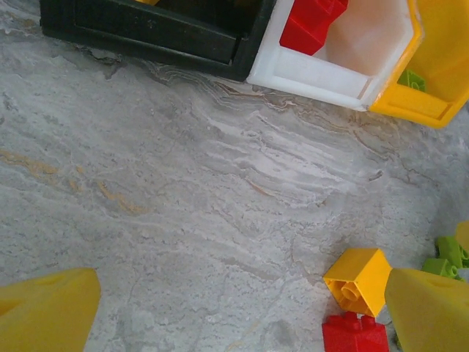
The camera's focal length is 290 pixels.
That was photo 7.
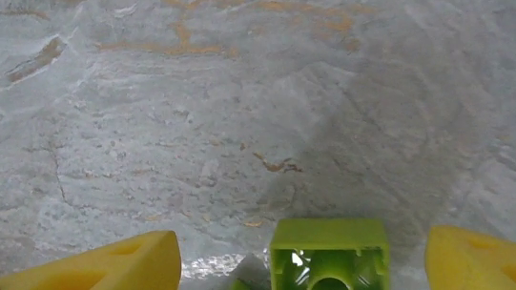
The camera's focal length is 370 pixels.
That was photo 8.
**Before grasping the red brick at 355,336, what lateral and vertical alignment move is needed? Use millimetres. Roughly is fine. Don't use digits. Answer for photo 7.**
right seventy-seven millimetres, then down one hundred eight millimetres

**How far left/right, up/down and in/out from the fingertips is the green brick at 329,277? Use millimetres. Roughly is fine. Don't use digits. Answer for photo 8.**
right seven millimetres, then down thirteen millimetres, then forward two millimetres

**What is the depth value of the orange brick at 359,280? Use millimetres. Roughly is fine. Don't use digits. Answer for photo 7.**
two hundred one millimetres

